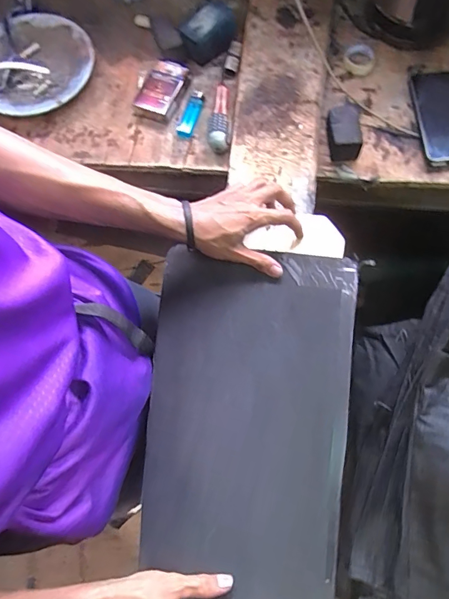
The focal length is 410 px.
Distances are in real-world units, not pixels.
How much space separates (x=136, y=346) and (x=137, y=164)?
31.1 centimetres

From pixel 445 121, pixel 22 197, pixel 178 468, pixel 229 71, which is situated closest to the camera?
pixel 22 197

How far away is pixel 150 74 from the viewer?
0.70 meters

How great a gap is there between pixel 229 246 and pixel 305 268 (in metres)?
0.10

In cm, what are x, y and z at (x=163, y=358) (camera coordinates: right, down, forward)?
(-7.4, 7.8, 53.1)

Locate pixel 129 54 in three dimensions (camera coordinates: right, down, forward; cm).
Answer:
(-14.6, -39.8, 74.4)

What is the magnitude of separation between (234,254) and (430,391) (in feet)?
1.01

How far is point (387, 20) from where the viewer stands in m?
0.63

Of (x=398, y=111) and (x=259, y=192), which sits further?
(x=398, y=111)

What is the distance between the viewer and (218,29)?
0.69m

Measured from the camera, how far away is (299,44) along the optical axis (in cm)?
66.6

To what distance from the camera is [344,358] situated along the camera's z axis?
1.606 feet

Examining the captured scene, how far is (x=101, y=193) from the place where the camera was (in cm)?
46.1

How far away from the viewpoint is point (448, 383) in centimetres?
47.8

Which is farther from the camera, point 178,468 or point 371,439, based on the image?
point 371,439

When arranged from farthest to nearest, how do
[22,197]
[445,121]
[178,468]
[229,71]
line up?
1. [229,71]
2. [445,121]
3. [178,468]
4. [22,197]

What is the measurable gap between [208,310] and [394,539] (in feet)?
1.33

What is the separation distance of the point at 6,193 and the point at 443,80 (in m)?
0.63

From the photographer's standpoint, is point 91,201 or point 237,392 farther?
point 237,392

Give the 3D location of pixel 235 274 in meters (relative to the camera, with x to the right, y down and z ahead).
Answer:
(0.019, -0.030, 0.542)

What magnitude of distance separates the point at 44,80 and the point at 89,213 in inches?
15.46

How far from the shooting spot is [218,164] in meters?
0.64

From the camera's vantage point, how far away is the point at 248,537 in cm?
44.9
